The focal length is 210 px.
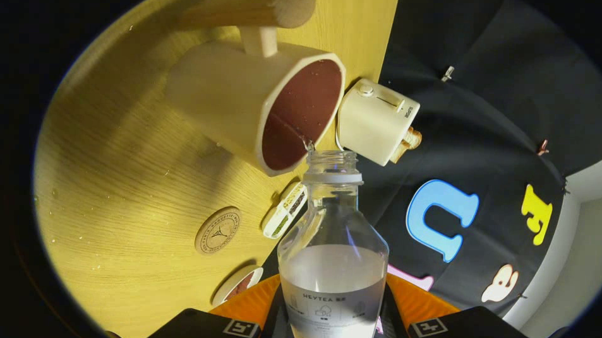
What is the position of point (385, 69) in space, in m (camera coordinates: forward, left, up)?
(0.877, -0.397, 0.596)

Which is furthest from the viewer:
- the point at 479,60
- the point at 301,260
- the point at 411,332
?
the point at 479,60

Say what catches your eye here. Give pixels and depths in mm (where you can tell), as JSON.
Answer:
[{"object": "round wooden coaster", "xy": [217, 230], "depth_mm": 252}, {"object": "clear bottle", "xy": [332, 267]}, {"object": "yellow wooden table", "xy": [117, 161]}, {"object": "round disc", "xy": [238, 285]}, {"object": "cream cup", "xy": [231, 104], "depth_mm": 72}]

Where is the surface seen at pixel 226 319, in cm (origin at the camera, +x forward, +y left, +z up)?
(6.6, 3.9, -7.6)

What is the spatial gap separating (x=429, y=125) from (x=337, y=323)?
2.980ft

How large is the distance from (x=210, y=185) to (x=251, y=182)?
0.085 m

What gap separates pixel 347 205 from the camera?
0.328 feet

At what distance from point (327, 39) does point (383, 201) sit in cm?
61.6

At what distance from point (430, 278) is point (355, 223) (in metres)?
0.765

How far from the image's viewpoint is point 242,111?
7.0 cm

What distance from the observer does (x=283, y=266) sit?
0.320 feet

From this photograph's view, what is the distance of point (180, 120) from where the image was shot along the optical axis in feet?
0.496

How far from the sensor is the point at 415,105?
1.217 feet

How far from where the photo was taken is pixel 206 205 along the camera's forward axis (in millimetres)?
225

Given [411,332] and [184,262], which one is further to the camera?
[184,262]

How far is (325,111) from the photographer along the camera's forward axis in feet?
0.431

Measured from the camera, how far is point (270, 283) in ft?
0.376

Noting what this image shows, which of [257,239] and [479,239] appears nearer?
[257,239]
